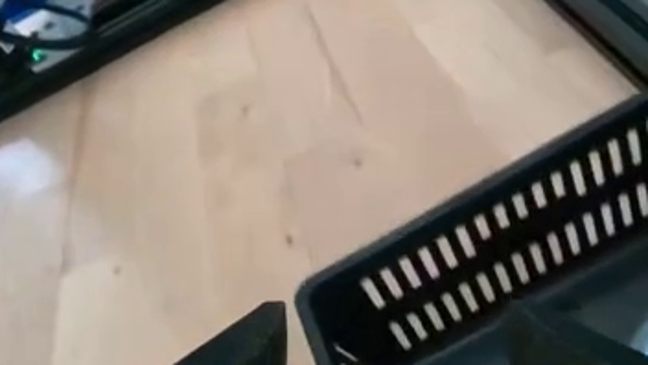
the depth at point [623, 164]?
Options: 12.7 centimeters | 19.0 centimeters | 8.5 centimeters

19.0 centimeters

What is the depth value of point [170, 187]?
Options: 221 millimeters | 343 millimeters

343 millimeters

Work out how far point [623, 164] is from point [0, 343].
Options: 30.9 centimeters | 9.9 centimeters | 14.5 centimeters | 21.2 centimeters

30.9 centimeters

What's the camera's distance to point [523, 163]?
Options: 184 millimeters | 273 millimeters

184 millimeters

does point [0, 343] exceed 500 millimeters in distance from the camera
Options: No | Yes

No

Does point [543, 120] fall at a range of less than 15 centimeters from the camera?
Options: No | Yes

No

